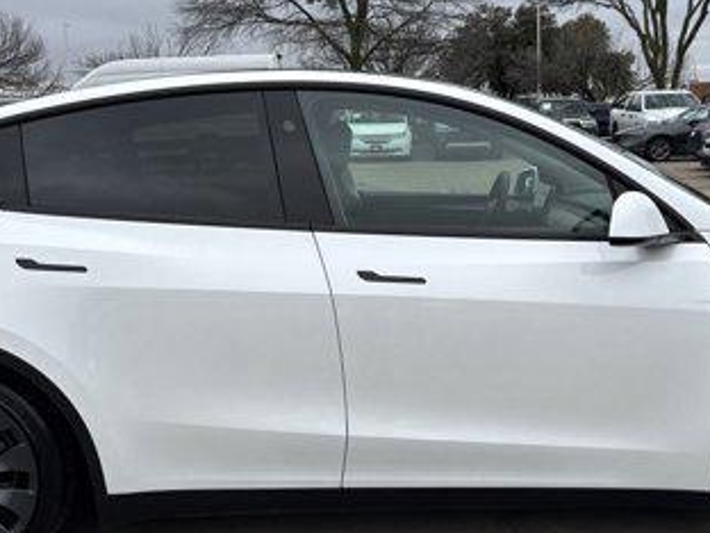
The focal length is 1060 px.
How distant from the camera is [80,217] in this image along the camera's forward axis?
128 inches

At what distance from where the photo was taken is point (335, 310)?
312 centimetres

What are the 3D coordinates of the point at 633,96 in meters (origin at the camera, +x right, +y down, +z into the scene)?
(7.70, -4.68, 29.18)

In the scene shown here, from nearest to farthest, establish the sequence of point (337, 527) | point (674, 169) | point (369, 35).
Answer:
point (337, 527) < point (674, 169) < point (369, 35)

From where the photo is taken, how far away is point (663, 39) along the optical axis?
39225mm

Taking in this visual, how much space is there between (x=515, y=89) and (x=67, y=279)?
73.0 metres

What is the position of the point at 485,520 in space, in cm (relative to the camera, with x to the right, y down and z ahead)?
(47, 91, 377)

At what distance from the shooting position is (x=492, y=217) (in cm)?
328

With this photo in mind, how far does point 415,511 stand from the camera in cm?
329

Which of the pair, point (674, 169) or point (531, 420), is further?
point (674, 169)

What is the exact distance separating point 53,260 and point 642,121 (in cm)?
2462

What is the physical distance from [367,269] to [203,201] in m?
0.56

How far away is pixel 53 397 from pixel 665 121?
24710mm

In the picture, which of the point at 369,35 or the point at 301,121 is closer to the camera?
the point at 301,121

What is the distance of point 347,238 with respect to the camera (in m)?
3.19

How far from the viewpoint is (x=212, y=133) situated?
10.9 feet

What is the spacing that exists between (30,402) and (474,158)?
1.55 m

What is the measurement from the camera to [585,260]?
3.14 meters

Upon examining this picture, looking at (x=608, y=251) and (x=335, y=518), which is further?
(x=335, y=518)

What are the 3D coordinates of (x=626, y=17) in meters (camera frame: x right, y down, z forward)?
(10.09, -9.23, 39.23)

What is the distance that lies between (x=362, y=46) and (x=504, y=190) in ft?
116

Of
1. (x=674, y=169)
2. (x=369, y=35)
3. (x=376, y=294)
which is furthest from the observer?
(x=369, y=35)

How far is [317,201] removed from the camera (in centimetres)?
323
